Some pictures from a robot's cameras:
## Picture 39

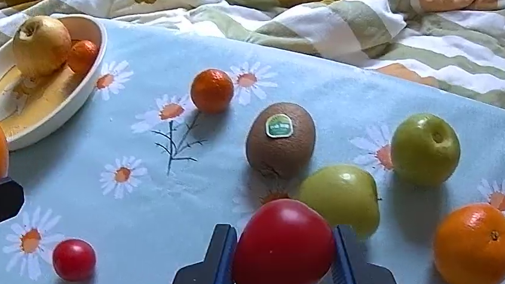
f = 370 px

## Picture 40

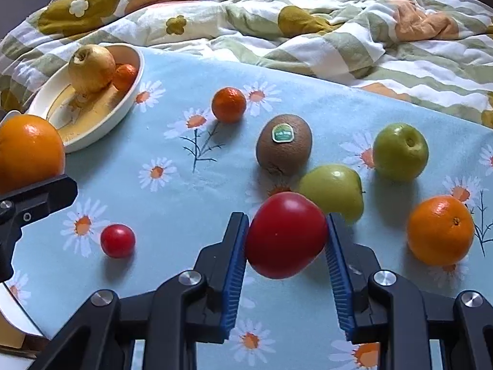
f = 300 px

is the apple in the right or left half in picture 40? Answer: right
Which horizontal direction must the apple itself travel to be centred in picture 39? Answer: left
